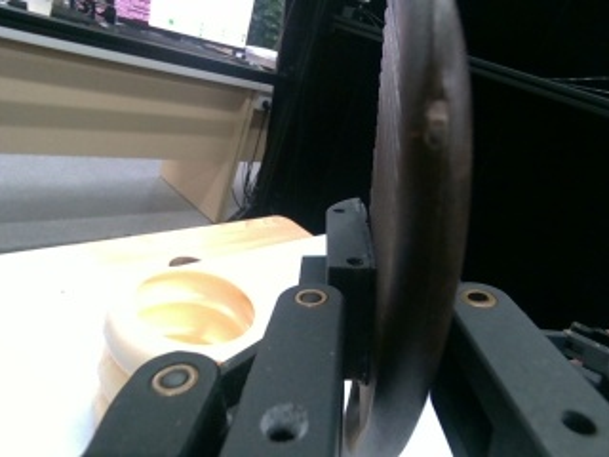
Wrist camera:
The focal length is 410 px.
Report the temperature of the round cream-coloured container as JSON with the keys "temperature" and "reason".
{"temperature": null, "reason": "can't tell; a photo doesn't show how warm or cold the container is"}
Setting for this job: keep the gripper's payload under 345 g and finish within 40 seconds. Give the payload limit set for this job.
Under 345 g
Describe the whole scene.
A black gripper holds a thin, dark brown object upright in front of the camera. Beside it, a round cream-coloured container with an open top sits on a brightly lit white surface. Behind are a desk with a lit screen on it, a grey floor and a large black backdrop.
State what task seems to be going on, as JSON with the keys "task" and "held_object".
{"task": "holding or moving an object above a table with a gripper", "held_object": "thin dark brown object with a curved edge"}
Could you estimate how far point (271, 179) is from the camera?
Approximately 1.582 m
